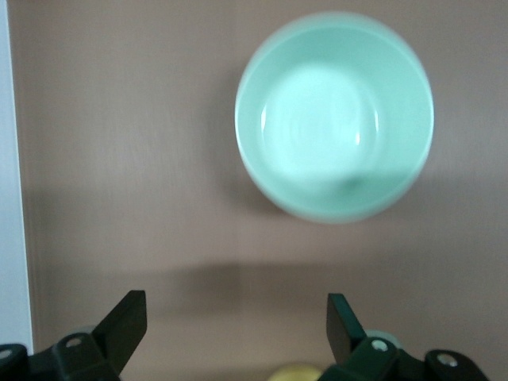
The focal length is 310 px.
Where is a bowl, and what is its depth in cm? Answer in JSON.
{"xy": [333, 115], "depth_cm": 22.4}
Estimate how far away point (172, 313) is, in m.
0.234
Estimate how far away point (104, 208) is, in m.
0.228
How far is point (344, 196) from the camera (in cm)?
22.5
